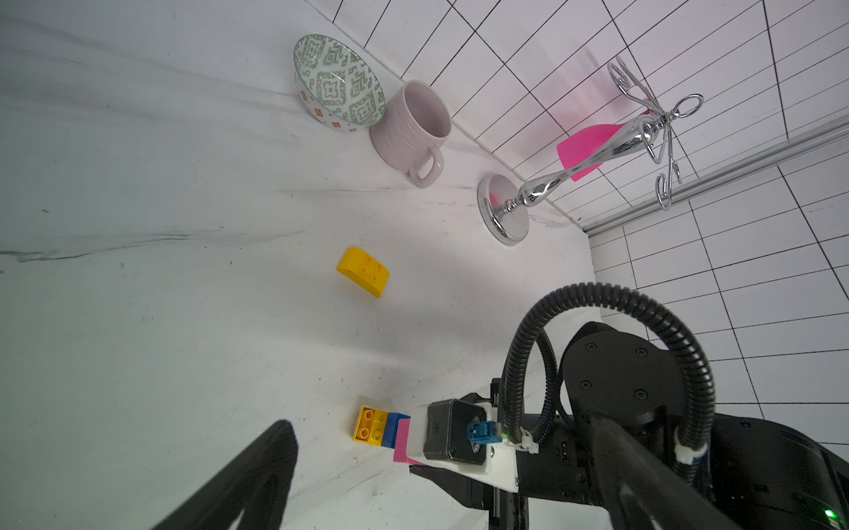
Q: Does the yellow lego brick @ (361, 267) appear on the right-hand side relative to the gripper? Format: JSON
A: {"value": false}
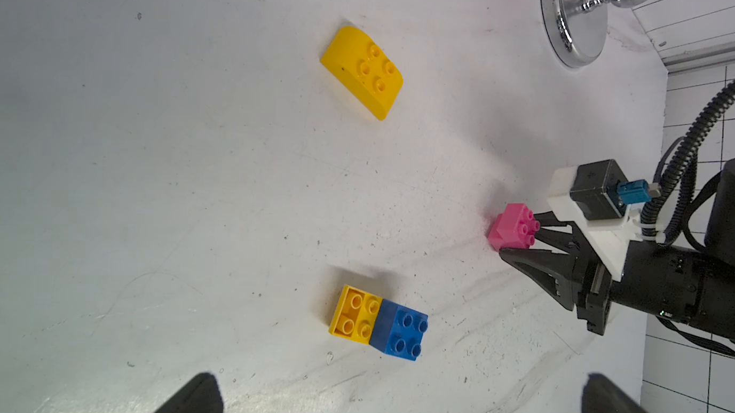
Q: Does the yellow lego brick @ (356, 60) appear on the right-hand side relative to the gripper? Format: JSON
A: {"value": false}
